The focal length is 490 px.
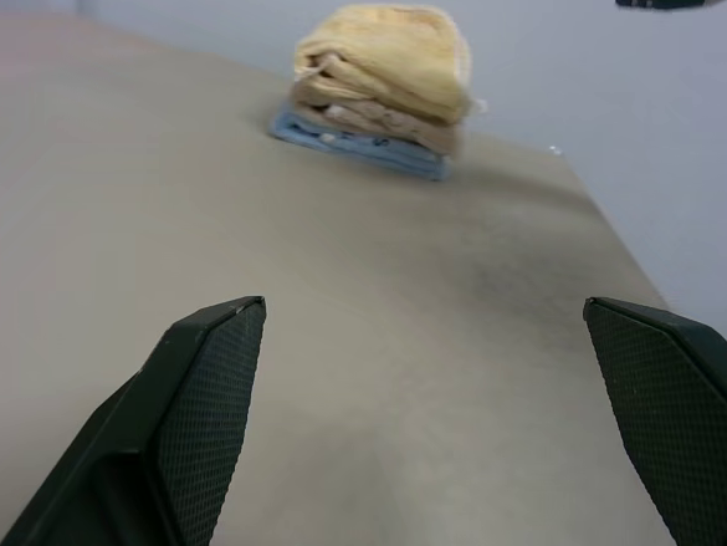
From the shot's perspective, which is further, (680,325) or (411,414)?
(411,414)

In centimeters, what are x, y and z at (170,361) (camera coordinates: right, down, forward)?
(-2.7, 1.3, 7.0)

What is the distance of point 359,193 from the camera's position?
0.373m

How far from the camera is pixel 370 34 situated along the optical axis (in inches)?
15.85

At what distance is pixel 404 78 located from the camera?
0.403 m

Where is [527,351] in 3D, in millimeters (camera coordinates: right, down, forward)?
(83, 40, 245)

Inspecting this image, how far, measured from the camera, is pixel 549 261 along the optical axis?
34.9cm

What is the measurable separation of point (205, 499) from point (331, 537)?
2.97 inches

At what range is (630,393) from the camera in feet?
0.280

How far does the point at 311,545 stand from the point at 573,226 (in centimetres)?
37.7

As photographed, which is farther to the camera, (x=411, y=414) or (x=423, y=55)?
(x=423, y=55)

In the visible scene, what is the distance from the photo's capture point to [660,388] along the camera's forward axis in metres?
0.075

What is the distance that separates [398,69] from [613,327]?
35.7cm

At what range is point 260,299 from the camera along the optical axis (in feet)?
0.340

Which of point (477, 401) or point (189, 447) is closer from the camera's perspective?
point (189, 447)

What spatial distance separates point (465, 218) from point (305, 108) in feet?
0.539

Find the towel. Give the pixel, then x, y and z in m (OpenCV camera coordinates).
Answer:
[384, 54], at (0.017, -0.177, 0.394)

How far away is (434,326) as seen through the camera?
0.789ft
